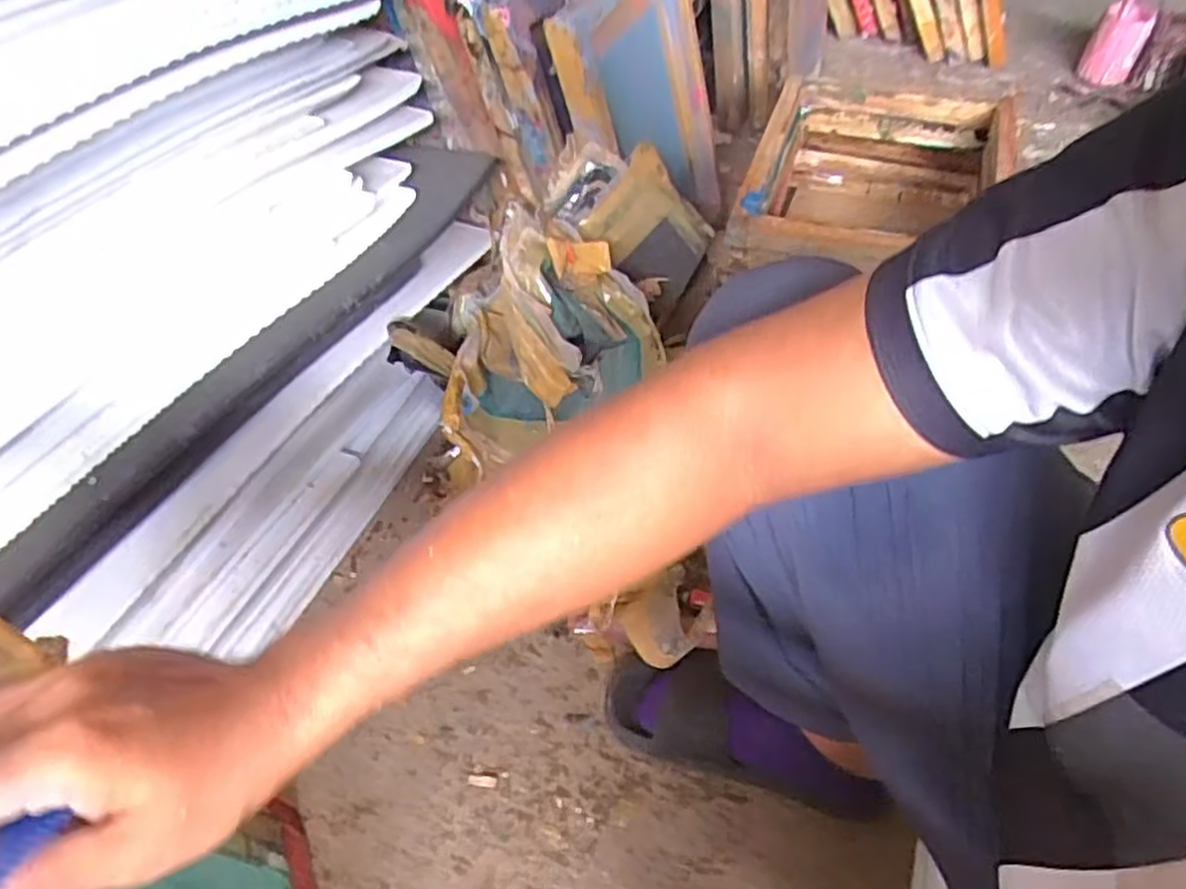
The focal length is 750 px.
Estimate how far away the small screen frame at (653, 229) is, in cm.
103.6
